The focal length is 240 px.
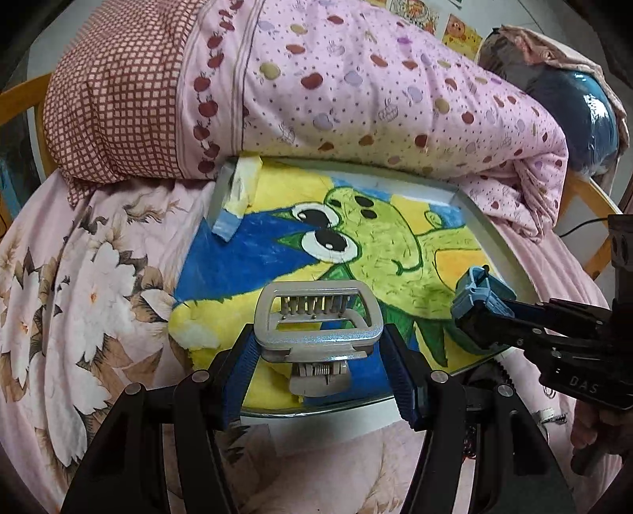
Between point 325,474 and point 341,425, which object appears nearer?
point 325,474

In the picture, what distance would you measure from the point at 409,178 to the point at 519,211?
0.264m

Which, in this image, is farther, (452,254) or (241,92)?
(452,254)

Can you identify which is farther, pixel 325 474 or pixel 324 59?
pixel 324 59

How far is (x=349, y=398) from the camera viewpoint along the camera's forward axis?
0.454 feet

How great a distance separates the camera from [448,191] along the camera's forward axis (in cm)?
33.4

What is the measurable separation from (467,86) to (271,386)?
37.8 cm

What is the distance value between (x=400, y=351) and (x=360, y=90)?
0.225 metres

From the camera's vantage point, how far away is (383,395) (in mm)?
133

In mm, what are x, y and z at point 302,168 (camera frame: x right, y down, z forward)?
(-18, -115, 268)

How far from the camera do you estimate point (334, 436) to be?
0.122 metres

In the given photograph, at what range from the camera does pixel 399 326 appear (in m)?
0.185

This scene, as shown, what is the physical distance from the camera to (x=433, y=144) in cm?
23.4

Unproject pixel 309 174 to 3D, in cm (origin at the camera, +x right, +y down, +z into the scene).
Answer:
(-1.0, -10.8, 27.3)

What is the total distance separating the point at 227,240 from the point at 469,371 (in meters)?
0.230

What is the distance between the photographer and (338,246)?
23.0 centimetres

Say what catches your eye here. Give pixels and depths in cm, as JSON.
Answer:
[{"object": "tray", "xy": [481, 231], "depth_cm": 29.9}, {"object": "silver metal buckle", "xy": [317, 320], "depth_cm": 12.1}, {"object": "folded pink quilt", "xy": [356, 79], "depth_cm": 17.9}]

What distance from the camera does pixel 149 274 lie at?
16.8 centimetres
